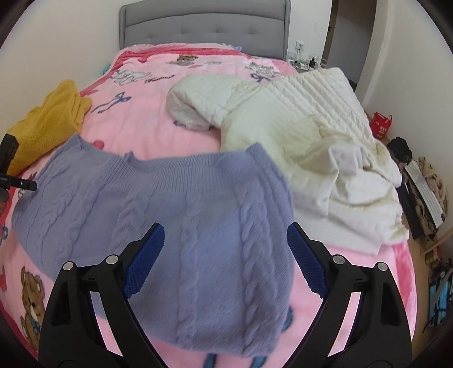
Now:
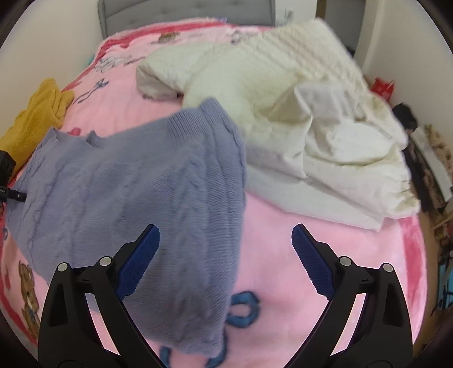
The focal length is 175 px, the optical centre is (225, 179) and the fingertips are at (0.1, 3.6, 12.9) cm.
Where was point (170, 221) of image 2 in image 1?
[240, 249]
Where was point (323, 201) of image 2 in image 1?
[338, 233]
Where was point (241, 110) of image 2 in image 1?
[275, 154]
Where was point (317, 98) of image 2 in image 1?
[343, 156]
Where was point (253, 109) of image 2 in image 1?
[283, 154]
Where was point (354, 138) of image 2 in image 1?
[363, 185]
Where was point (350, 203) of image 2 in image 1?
[357, 234]
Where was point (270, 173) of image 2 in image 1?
[302, 211]
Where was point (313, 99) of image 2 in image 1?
[340, 157]
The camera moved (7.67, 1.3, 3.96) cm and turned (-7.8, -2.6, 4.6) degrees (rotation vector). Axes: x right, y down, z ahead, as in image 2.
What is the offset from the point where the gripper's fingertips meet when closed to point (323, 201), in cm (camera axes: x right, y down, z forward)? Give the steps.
Match in image 1: (338, 233)
Lens distortion: too large to triangulate
Depth by eye ≈ 18.4 cm
Right of the camera ≈ 11.8 cm
Down from the camera ≈ 2.7 cm
Offset = (right, down, depth) - fingertips = (11.8, 2.7, 18.4) - (0.1, 3.6, 12.9) = (11.7, -0.9, 5.5) cm
Between the fingers? no
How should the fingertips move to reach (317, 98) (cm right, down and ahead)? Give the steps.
Match in image 1: (343, 156)
Lens distortion: too large to triangulate
Depth by eye ≈ 15.9 cm
Right of the camera ≈ 10.3 cm
Down from the camera ≈ -9.0 cm
Offset = (right, down, depth) - fingertips = (10.3, -9.0, 15.9) - (0.1, 3.6, 12.9) = (10.2, -12.6, 3.0) cm
Between the fingers? no
